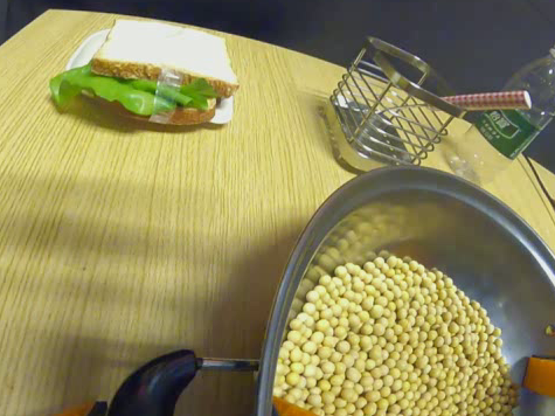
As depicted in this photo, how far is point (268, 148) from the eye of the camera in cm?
29.2

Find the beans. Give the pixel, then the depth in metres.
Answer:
(397, 365), 0.196 metres

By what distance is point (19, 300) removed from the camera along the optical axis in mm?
145

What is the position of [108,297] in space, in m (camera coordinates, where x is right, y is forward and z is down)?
(-0.083, 0.167, 0.051)

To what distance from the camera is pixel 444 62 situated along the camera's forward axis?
0.527 metres

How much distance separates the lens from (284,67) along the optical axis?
41.2 centimetres

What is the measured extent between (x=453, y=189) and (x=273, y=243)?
0.122 m

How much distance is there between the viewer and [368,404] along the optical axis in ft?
0.567

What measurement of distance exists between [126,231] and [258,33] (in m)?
0.425

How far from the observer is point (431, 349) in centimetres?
21.1

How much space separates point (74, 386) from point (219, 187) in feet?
0.536

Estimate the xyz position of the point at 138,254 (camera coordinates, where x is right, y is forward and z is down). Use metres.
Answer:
(-0.075, 0.190, 0.028)

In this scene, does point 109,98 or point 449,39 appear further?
point 449,39

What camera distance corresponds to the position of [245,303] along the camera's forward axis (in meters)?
0.197

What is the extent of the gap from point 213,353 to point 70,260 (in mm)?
93

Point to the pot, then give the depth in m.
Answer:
(479,248), 0.243 m

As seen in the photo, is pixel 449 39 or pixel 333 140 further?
pixel 449 39

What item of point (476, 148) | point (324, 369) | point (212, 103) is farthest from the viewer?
point (476, 148)

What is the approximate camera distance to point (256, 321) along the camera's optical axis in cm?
19.3
